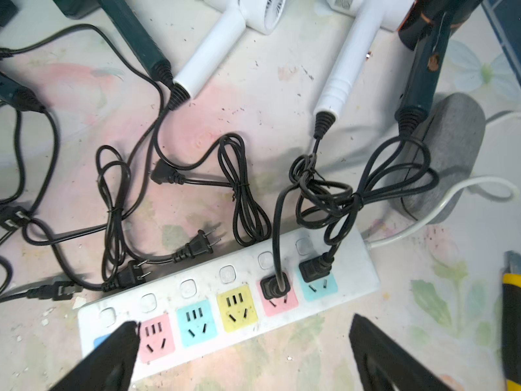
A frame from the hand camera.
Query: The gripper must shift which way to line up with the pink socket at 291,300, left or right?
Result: Right
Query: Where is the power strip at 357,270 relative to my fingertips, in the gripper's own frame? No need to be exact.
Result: Right by 12 cm, down by 7 cm, forward by 11 cm
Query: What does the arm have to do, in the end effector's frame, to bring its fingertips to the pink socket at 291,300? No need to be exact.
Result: Right by 5 cm, down by 9 cm, forward by 9 cm
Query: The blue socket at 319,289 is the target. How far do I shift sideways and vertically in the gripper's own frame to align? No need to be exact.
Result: Right by 8 cm, down by 8 cm
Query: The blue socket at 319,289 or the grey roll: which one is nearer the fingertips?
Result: The blue socket
